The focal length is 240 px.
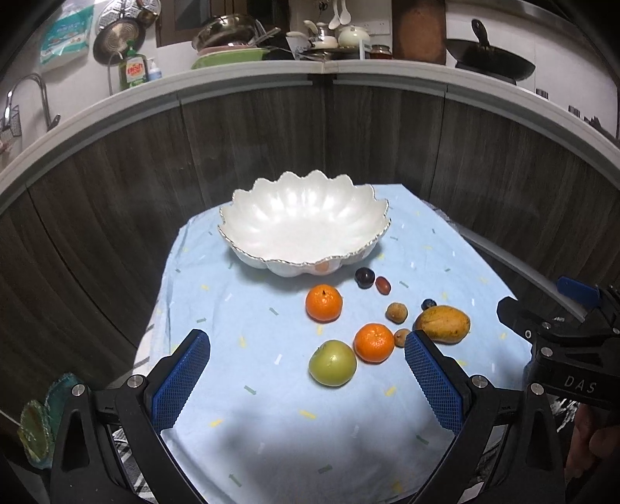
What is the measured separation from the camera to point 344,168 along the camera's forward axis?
28.33 inches

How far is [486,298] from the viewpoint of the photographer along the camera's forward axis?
28.9 centimetres

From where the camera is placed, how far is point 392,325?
0.917ft

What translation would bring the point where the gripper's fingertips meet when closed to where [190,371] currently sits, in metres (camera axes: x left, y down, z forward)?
(0.048, 0.010, -0.047)

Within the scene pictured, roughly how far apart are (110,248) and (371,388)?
1.895ft

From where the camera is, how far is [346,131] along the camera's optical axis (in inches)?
24.79

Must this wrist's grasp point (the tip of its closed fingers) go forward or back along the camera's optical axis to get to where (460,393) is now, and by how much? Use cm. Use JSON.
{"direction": "back", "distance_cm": 7.2}

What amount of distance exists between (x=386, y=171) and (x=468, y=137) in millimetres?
260

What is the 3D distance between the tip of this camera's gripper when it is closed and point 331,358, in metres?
0.099

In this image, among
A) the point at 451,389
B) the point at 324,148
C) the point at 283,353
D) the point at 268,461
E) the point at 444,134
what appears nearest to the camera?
the point at 451,389

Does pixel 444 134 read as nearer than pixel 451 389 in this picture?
No

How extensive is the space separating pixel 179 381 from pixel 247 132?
0.593 meters

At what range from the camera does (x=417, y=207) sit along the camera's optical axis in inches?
18.66

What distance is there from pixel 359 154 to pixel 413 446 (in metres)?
0.698

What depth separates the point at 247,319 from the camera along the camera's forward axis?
0.296 meters

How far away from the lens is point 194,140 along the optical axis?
0.442m

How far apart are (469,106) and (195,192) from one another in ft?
2.171

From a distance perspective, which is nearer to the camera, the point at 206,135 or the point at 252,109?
the point at 206,135

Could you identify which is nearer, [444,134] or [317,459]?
[317,459]

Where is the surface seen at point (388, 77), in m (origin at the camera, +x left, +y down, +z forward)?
(-0.202, -0.460, 0.433)

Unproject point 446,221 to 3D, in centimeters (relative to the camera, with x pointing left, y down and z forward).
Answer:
(-30.6, -9.2, 45.3)

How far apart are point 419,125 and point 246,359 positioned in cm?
59.5

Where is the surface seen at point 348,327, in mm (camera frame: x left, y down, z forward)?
(-51, 79, 283)

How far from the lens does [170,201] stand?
1.568 feet

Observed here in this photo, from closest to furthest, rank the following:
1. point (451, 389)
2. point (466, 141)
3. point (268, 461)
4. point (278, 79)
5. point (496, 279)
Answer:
point (451, 389) → point (268, 461) → point (496, 279) → point (466, 141) → point (278, 79)

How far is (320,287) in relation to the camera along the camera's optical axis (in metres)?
0.290

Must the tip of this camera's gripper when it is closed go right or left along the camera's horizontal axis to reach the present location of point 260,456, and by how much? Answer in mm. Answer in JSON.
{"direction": "left", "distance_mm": 45}
